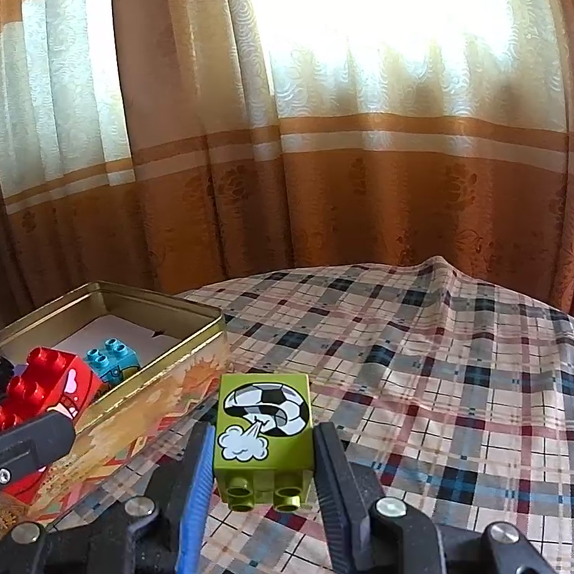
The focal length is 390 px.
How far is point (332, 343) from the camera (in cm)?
32.7
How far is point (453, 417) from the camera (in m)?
0.228
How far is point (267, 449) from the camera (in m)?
0.115
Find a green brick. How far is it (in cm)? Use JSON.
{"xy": [265, 410], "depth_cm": 12.5}
